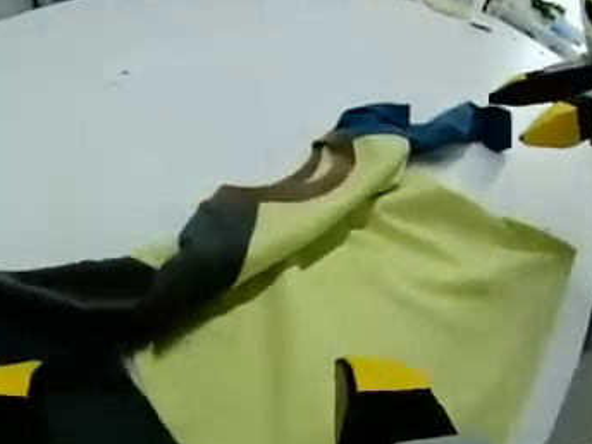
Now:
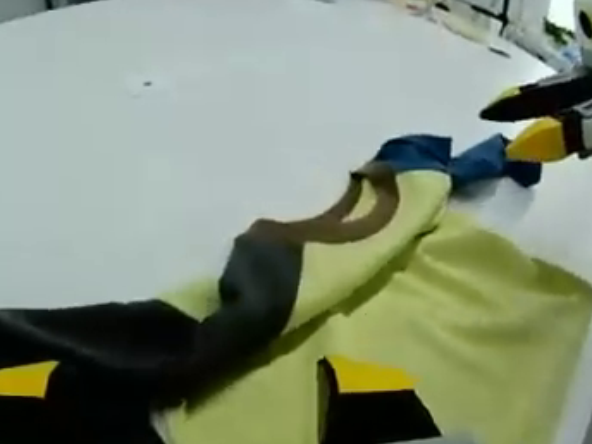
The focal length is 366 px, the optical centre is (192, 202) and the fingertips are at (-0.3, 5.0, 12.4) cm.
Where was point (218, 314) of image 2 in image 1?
[175, 263]
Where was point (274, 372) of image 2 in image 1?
[232, 321]
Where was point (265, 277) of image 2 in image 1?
[223, 234]
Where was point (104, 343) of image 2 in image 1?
[81, 293]
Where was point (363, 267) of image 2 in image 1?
[316, 222]
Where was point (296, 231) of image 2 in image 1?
[256, 194]
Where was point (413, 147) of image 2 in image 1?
[374, 115]
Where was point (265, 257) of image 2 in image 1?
[225, 217]
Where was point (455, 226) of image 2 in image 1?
[414, 186]
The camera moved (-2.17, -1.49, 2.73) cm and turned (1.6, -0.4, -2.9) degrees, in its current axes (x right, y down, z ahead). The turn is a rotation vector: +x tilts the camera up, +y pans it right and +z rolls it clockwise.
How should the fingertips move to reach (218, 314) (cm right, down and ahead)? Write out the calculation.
Match in image 1: (175, 263)
Lens distortion: small
With the camera's turn undone = (175, 263) rotated by (-1.6, 0.4, 2.9) degrees = (174, 273)
Shift in x = 174 - 218 = -44 px
Pixels from centre = 174 - 192 = -18 px
Depth = (focal length * move right - pixels from centre * move ahead) / shift = (366 * (-2.17) - (-18) * 2.73) / (-44) = (-794.22 - (-49.14)) / (-44) = -745.08 / (-44) = 16.9 cm
Right of the camera: about 1.2 cm
Down from the camera: about 5.4 cm
Offset = (right, down, depth) - fingertips = (1.2, 5.4, 16.9) - (-0.3, 5.0, 12.4) = (1.5, 0.4, 4.5) cm
Between the fingers? no
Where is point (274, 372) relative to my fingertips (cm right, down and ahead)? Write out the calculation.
Match in image 1: (232, 321)
Lens distortion: too large to triangulate
Depth: about 18.3 cm
Right of the camera: about 4.5 cm
Down from the camera: about 9.4 cm
Offset = (right, down, depth) - fingertips = (4.5, 9.4, 18.3) - (-0.3, 5.0, 12.4) = (4.8, 4.4, 5.9) cm
Between the fingers? no
